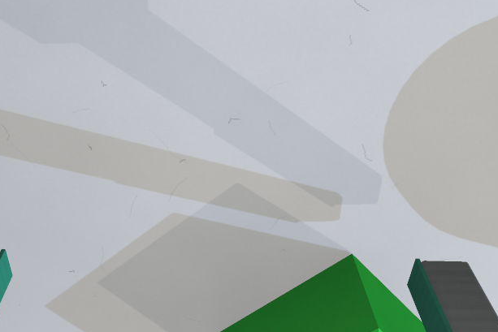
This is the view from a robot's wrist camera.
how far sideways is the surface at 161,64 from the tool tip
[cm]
1.2 to the left
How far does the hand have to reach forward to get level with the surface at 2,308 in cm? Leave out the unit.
1.1
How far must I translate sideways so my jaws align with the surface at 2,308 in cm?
6.6 to the left
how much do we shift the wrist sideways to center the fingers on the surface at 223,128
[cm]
0.3 to the right
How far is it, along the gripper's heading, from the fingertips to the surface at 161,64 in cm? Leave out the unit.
1.4
